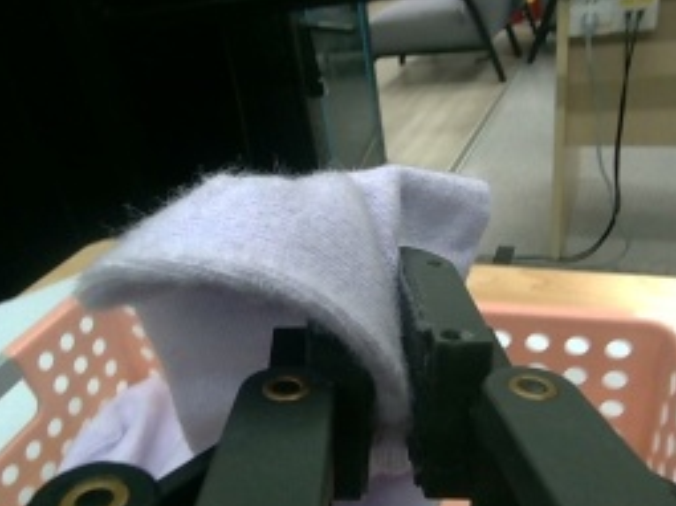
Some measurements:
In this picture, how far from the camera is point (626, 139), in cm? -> About 132.3 centimetres.
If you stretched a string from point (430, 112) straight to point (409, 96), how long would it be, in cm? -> About 33.3 centimetres.
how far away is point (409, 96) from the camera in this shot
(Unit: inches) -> About 120.7 inches.
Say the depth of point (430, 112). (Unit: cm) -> About 277.9 centimetres.
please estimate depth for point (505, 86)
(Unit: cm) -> About 293.4 centimetres.
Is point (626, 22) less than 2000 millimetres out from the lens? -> Yes.
